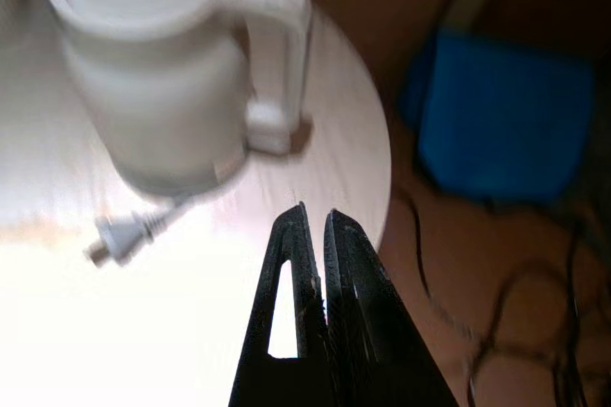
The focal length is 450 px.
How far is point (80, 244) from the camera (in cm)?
40.3
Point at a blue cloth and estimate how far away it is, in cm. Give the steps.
Position in the image: (495, 103)
Edge pixels: (399, 102), (584, 141)
Apparent size = √((584 - 399)² + (141 - 102)²) = 189 px
Physical size ≈ 29.8 cm
Depth = focal length × physical size / apparent size = 450 × 29.8 / 189 = 71.0 cm
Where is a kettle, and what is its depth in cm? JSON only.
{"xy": [156, 59], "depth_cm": 27.6}
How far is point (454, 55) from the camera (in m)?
0.681
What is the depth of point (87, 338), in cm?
36.9
